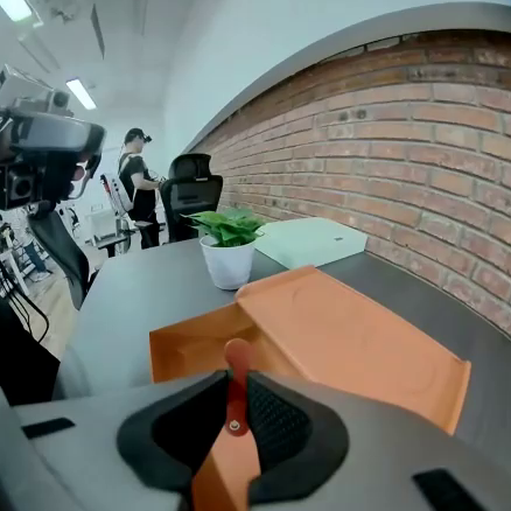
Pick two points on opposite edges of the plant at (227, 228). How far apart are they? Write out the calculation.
Real size ≈ 12.9 cm
Endpoints: (200, 231), (263, 225)
Size in pixels = √((263 - 200)² + (231 - 225)²) = 63 px
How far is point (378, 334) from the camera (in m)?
0.163
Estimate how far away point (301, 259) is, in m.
0.424
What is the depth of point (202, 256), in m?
0.548
